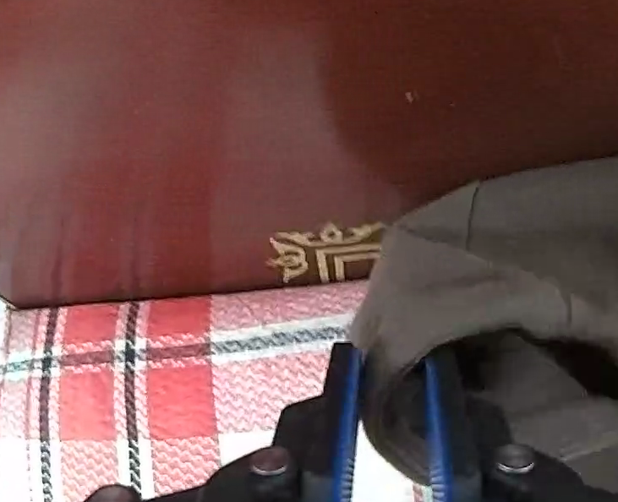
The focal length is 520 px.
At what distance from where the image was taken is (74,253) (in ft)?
0.771

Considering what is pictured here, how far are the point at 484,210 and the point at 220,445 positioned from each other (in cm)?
15.2

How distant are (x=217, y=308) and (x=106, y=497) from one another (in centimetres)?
18.7

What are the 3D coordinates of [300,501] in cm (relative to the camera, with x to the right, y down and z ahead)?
(-0.2, 3.7, 7.2)

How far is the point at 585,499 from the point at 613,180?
0.429 feet

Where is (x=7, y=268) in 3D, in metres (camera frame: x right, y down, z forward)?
(-0.165, 0.009, 0.248)

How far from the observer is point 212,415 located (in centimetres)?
22.8

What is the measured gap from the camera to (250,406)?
0.748ft

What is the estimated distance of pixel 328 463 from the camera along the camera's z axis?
0.078 metres

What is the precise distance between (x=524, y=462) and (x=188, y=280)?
20.8 cm

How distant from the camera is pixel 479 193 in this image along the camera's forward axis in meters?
0.164

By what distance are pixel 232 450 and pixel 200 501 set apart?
0.160 metres

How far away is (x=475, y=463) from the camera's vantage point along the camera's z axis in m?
0.073

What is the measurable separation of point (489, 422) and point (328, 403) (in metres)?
0.030

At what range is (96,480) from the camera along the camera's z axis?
224mm

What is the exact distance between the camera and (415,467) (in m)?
0.121

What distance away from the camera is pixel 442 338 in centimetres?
11.6

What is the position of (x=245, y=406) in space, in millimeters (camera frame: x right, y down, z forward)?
(-30, 70, 229)
